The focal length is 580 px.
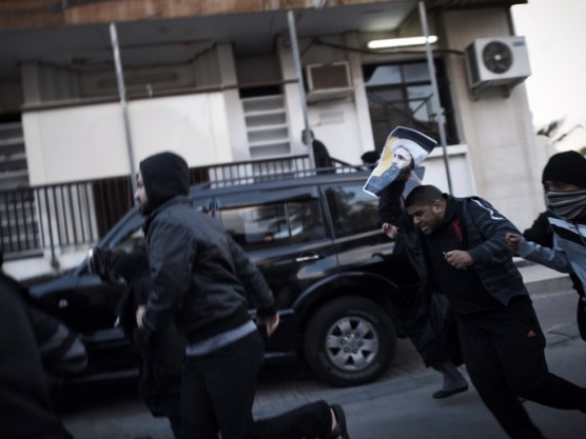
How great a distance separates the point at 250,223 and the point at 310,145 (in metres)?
3.78

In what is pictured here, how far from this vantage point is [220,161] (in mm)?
9097

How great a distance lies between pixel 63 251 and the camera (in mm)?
9087

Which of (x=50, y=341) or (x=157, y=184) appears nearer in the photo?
(x=50, y=341)

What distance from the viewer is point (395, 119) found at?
1105cm

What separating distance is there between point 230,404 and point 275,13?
24.9ft

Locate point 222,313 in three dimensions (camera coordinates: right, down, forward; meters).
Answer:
(-0.35, 0.47, 2.91)

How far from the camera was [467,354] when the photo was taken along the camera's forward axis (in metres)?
3.37

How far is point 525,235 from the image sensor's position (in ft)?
12.1

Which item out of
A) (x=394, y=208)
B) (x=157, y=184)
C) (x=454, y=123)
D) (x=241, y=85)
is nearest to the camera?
(x=157, y=184)

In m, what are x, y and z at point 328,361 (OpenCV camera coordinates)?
(0.32, 1.30, 5.32)

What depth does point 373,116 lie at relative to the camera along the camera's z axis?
432 inches

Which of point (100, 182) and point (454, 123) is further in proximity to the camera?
point (454, 123)

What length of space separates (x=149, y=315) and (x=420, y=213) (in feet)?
5.32

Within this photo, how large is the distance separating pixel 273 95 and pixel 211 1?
2218 millimetres

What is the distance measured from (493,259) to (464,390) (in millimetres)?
1962

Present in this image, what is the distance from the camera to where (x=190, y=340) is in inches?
116

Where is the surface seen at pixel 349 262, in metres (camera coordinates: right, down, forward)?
(0.52, 0.40, 5.37)

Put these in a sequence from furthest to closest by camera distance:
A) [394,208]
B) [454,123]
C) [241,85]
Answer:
[454,123] > [241,85] > [394,208]

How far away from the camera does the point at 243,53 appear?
10.8 meters

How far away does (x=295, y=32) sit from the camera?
31.3 feet

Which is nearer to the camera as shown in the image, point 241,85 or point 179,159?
point 179,159

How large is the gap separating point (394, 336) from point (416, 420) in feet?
3.69
